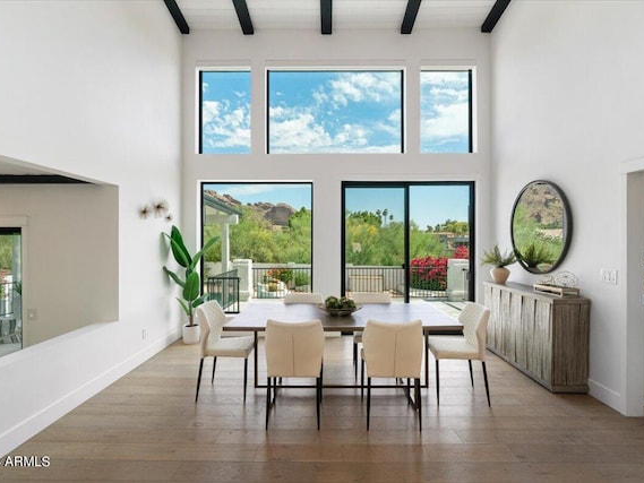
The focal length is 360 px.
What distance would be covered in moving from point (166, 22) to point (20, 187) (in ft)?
10.1

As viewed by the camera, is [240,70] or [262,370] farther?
[240,70]

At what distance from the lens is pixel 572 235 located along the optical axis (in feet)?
12.4

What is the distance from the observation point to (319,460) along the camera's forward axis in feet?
8.13

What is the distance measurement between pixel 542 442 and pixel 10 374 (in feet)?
12.9

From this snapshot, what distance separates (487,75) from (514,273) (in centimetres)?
321

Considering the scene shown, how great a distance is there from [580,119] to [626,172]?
2.96 feet

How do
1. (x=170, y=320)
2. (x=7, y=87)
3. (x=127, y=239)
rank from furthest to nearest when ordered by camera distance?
(x=170, y=320)
(x=127, y=239)
(x=7, y=87)

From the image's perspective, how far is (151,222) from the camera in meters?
4.80

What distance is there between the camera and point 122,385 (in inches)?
151

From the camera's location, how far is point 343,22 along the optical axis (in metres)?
5.63

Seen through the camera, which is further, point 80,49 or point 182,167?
point 182,167

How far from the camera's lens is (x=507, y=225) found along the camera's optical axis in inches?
205

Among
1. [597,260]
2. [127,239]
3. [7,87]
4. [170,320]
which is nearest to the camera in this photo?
[7,87]

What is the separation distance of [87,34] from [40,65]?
85 cm

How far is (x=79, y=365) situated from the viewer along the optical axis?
3424mm

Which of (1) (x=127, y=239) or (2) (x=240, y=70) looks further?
(2) (x=240, y=70)

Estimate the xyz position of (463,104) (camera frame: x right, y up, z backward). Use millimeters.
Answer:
(2353, 2274, -5973)

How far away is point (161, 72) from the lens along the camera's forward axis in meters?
5.14

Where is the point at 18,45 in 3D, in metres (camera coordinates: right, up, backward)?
(-2.21, 1.43, -2.71)

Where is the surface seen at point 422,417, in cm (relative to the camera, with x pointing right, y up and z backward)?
(85, -149, -305)

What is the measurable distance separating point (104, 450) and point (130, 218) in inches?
98.1

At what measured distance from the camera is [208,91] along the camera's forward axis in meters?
6.11
